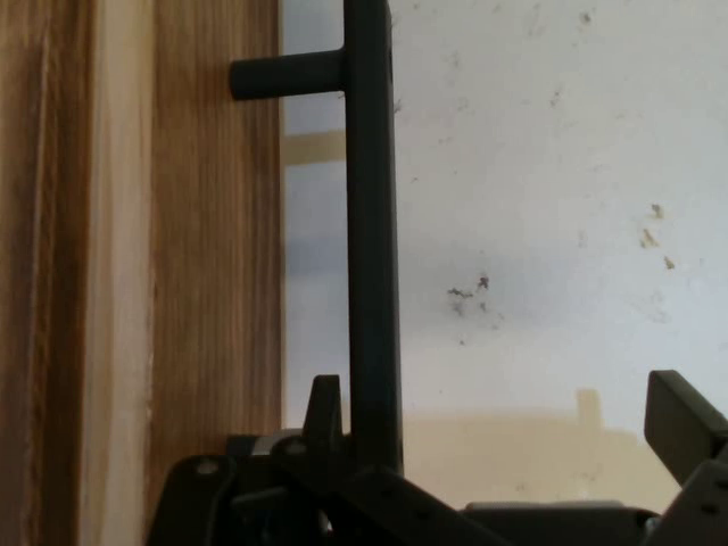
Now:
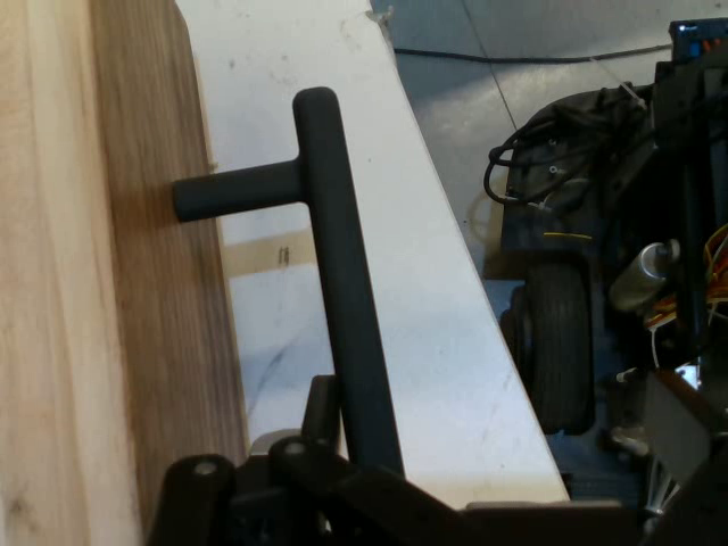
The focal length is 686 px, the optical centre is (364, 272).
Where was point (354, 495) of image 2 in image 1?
on the gripper
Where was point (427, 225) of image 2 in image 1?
out of view
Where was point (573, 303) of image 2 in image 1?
out of view
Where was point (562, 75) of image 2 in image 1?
out of view
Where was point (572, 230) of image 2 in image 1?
out of view
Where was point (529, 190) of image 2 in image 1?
out of view
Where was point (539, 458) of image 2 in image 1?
out of view
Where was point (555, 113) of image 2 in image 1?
out of view
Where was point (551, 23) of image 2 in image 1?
out of view
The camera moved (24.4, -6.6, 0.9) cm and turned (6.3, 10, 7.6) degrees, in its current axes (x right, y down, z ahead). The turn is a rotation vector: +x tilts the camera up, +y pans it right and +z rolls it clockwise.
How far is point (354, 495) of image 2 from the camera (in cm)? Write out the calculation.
Match in image 1: it moves with the camera, so can't triangulate
Depth by eye: about 10.9 cm
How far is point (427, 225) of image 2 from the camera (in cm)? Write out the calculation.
Match in image 1: out of view, so can't triangulate
Depth by eye: about 27.5 cm
